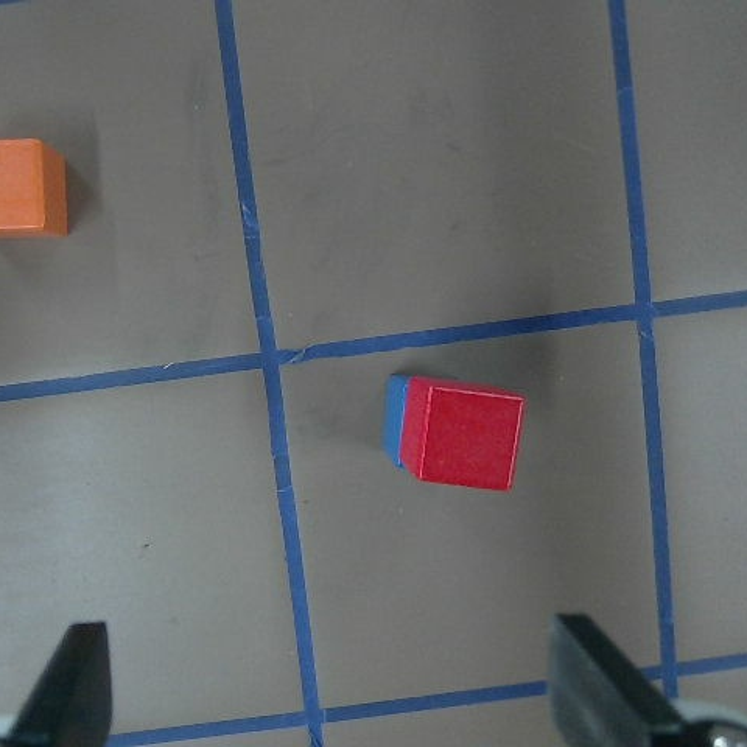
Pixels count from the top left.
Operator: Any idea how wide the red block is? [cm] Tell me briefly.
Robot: 5.8cm wide.
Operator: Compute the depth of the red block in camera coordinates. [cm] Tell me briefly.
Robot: About 36.1cm.
